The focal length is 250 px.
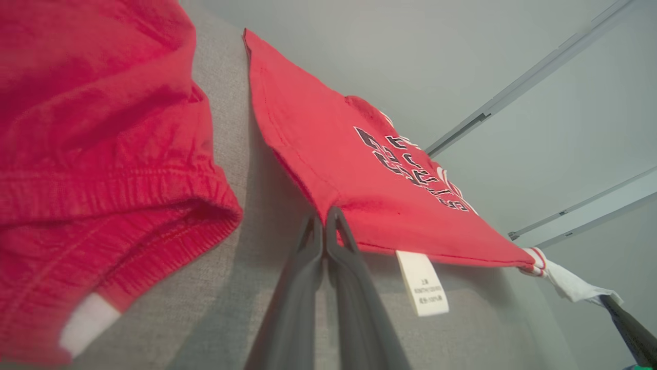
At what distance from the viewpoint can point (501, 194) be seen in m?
1.125

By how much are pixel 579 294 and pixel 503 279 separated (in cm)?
12.3

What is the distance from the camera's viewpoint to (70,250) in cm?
8.0

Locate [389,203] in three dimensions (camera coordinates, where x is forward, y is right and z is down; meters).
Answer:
(0.185, 0.045, 0.005)

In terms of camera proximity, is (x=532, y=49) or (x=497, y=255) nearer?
(x=497, y=255)

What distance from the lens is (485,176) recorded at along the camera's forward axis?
40.44 inches

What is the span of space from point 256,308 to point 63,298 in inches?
2.92

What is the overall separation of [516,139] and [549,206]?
575mm

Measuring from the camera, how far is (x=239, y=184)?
6.22 inches

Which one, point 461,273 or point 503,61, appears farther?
point 503,61

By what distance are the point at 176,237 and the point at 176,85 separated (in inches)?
2.99

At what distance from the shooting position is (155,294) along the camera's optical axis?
0.338 ft

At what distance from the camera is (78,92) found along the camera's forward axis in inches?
3.40

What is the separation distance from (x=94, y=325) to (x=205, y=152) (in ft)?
0.263

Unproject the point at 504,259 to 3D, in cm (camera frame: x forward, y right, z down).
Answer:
(26.0, 18.6, 6.6)

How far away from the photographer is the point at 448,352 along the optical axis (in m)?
0.208

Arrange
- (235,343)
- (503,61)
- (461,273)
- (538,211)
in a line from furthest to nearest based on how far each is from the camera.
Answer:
1. (538,211)
2. (503,61)
3. (461,273)
4. (235,343)

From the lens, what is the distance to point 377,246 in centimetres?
15.5

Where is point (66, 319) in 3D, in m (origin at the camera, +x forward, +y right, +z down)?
(0.076, -0.084, 0.040)

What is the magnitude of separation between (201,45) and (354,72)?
20.27 inches

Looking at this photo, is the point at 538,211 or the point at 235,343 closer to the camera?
the point at 235,343

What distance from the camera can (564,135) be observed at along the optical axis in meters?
0.871

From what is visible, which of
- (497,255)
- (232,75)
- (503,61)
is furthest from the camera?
(503,61)
